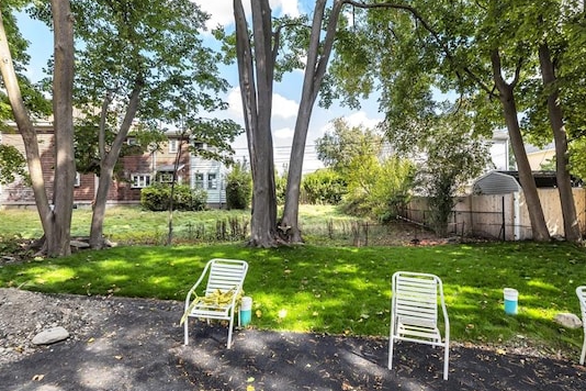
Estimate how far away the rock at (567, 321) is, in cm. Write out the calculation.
Endpoints: (553, 317), (582, 324)
Physical span ≈ 38.8 cm
Apparent span = √((582 - 553)² + (324 - 317)²) = 30 px
Focal length ≈ 320 px
Depth = focal length · physical span / apparent span = 320 · 38.8 / 30 = 413.9 cm
